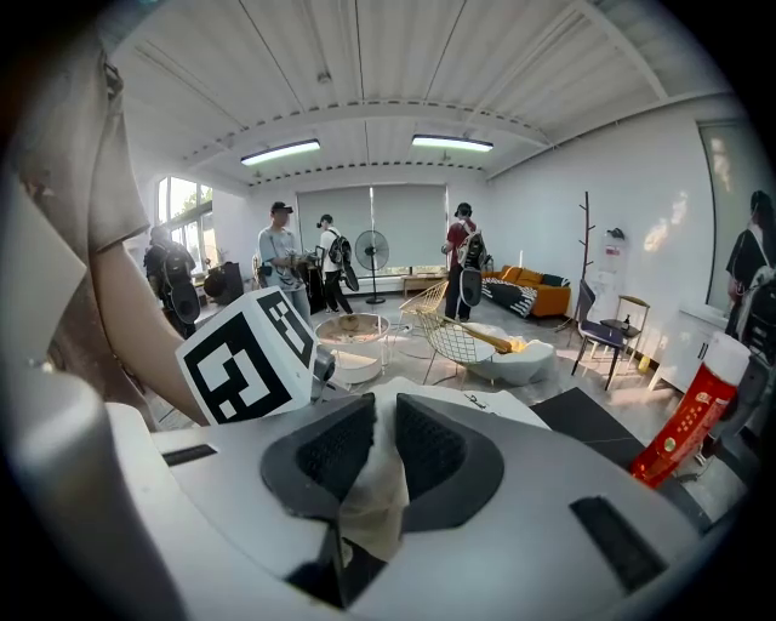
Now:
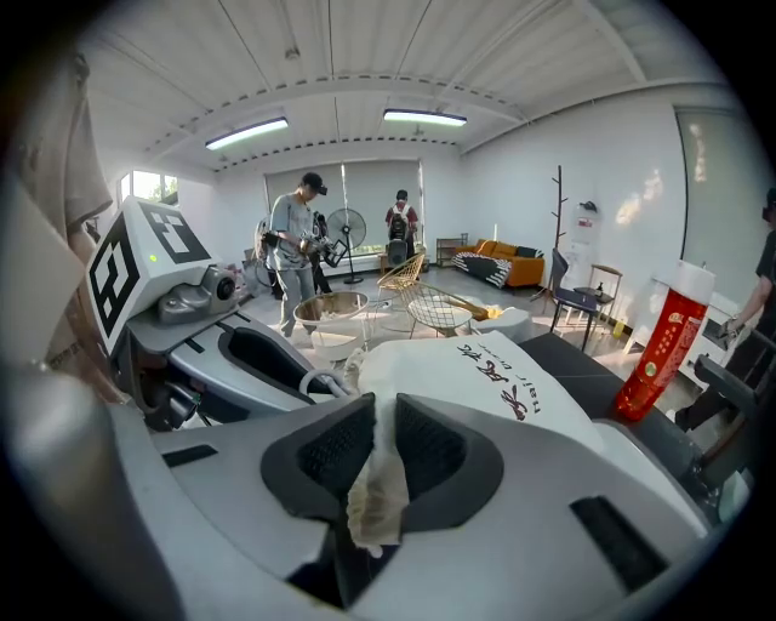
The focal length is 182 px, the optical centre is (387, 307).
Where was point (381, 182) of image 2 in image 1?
[408, 205]
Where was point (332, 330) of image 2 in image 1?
[350, 351]
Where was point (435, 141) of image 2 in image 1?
[462, 166]
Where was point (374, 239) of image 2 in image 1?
[397, 261]
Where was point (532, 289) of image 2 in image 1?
[558, 319]
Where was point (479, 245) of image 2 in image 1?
[504, 271]
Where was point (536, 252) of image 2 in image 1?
[562, 281]
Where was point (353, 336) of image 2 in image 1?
[371, 359]
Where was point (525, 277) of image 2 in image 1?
[551, 306]
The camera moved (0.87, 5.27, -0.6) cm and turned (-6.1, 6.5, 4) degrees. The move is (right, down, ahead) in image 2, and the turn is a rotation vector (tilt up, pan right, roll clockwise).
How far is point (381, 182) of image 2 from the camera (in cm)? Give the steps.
Same point in image 1: (408, 205)
Lens distortion: too large to triangulate
Estimated depth ≈ 356.2 cm
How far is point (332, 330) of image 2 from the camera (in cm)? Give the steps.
Same point in image 1: (350, 351)
Lens distortion: small
Corrected for the turn = (350, 351) rotated by (6.1, -6.5, -4) degrees = (331, 335)
Disparity in y = 335 − 330 = 5 px, too small to triangulate
Estimated depth ≈ 142.9 cm
